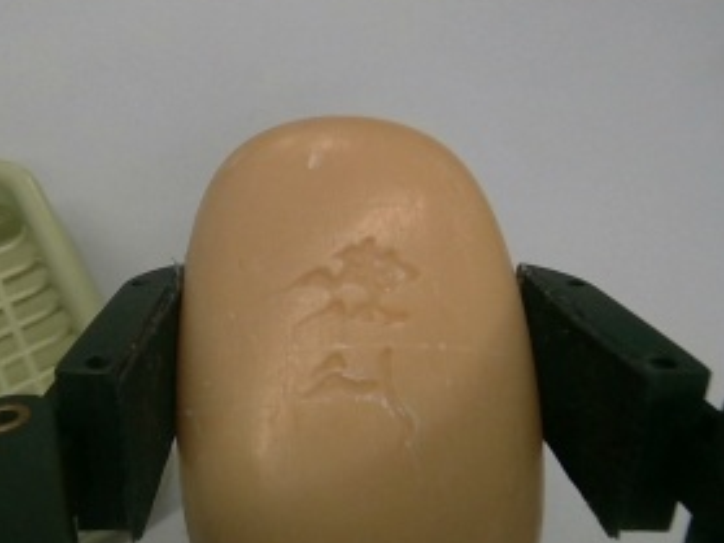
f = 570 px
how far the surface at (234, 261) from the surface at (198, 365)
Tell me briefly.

About 1.6 centimetres apart.

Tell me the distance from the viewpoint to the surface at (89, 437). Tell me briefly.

The surface at (89, 437) sits about 6.3 centimetres away.

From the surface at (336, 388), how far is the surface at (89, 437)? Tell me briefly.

approx 3.1 centimetres

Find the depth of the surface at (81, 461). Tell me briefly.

Its depth is about 6.4 centimetres.

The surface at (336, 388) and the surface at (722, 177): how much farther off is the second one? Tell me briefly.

18.8 centimetres, approximately.

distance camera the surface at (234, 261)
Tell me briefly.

The surface at (234, 261) sits about 8.2 centimetres away.

